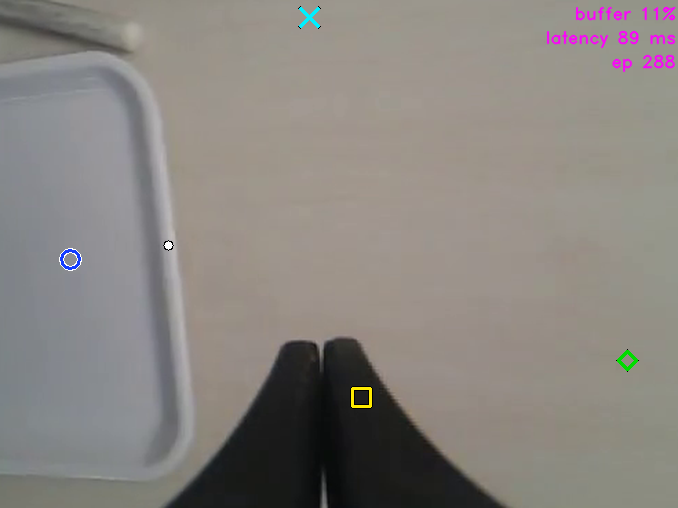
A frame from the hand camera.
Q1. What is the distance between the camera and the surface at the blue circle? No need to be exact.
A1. approx. 32 cm

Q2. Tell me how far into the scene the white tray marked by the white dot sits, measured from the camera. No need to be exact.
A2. approx. 30 cm

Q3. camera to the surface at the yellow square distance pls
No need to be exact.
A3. approx. 10 cm

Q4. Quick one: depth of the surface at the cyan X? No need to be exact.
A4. approx. 28 cm

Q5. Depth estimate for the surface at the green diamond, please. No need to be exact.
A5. approx. 27 cm

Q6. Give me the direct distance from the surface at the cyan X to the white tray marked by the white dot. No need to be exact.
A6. approx. 12 cm

